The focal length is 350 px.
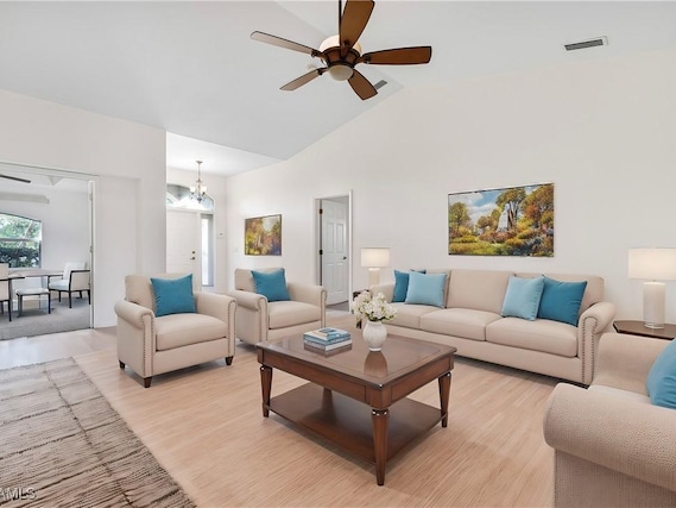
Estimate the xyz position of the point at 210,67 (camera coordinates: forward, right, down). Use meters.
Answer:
(4.01, -1.44, -2.12)

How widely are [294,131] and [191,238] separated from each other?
3.61 metres

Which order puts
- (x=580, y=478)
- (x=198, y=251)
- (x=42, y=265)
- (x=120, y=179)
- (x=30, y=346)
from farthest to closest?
(x=198, y=251) > (x=42, y=265) > (x=120, y=179) > (x=30, y=346) > (x=580, y=478)

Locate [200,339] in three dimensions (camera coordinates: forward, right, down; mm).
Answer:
(3154, -1230, 763)

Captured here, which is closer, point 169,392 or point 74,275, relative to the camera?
point 169,392

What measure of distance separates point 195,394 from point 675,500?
276 cm

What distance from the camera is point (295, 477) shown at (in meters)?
1.81

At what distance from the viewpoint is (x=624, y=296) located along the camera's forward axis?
3.53 metres

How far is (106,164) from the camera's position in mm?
4756

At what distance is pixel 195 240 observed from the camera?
783 centimetres

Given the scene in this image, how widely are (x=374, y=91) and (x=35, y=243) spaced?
6219 mm

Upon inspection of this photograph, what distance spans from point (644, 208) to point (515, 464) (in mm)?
2896

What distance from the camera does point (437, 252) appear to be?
4.77 meters

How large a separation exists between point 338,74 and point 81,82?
325 cm

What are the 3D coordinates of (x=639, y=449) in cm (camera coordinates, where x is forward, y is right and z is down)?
(109, 91, 59)

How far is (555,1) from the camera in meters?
2.85

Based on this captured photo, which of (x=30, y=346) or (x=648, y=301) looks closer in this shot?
(x=648, y=301)

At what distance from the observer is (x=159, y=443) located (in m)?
2.10

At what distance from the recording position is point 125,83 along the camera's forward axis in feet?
13.5

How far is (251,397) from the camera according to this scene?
2.72 meters

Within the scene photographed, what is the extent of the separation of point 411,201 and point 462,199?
2.45 feet

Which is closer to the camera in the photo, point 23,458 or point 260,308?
point 23,458

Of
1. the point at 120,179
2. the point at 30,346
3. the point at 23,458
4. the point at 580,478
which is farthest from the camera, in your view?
the point at 120,179
